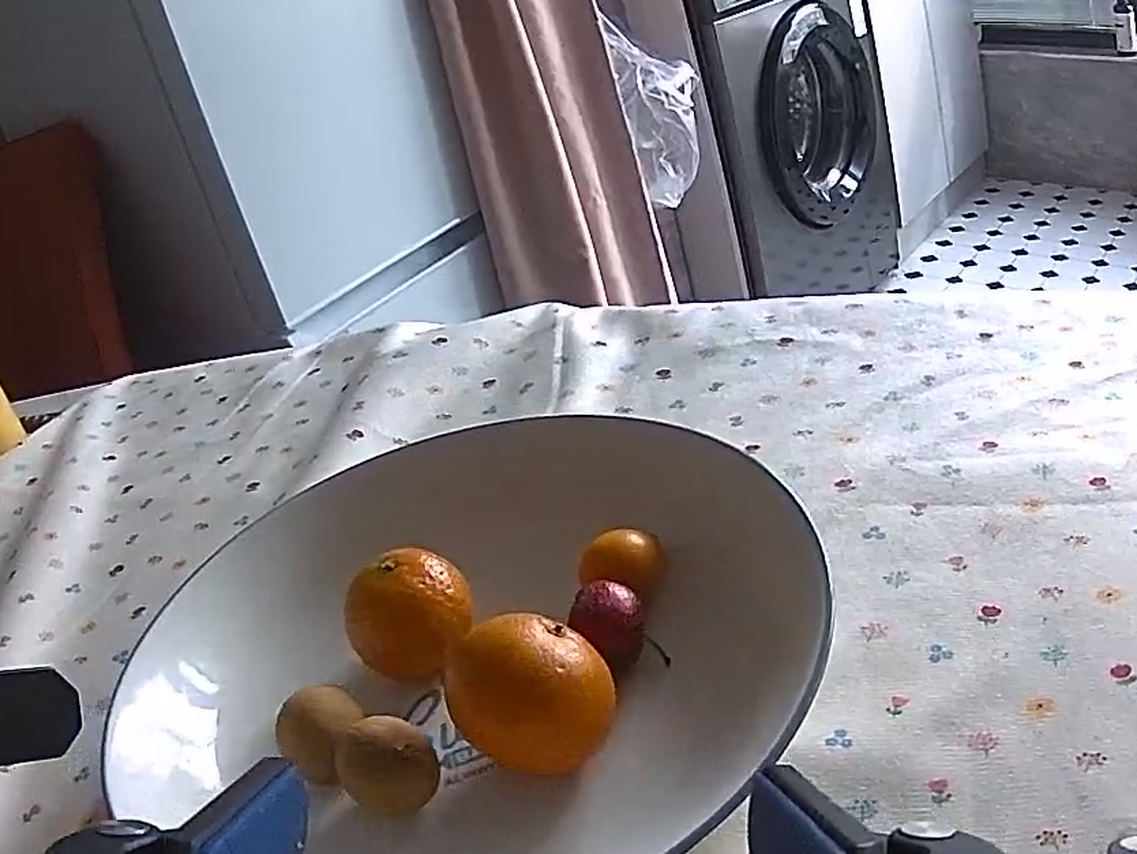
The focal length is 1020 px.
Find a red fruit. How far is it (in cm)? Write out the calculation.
Position in the image: (611, 617)
Opposite edges: (582, 587), (641, 650)
Size in the image = sqrt((641 - 582)**2 + (650 - 587)**2) = 86 px
Physical size ~ 2.5 cm
Distance from the camera = focal length * physical size / size in the image = 1020 * 2.5 / 86 = 29.7 cm
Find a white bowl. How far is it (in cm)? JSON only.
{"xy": [505, 851], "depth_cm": 24.9}
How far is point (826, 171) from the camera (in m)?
1.816
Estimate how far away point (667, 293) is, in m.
1.431
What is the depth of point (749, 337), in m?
0.452
